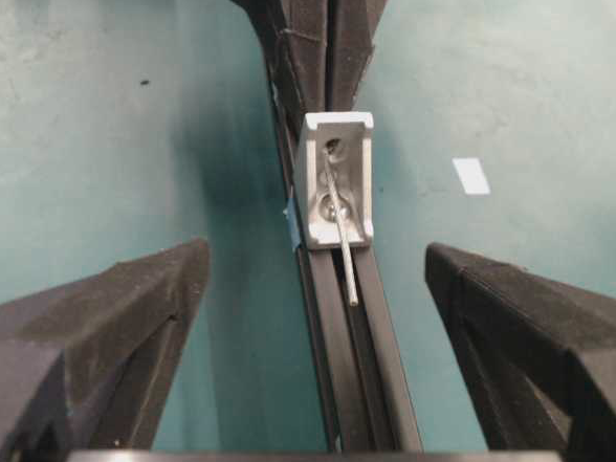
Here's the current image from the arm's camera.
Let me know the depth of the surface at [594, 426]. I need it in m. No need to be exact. 0.09m.
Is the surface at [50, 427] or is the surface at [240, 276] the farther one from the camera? The surface at [240, 276].
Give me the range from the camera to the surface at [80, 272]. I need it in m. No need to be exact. 0.21m.
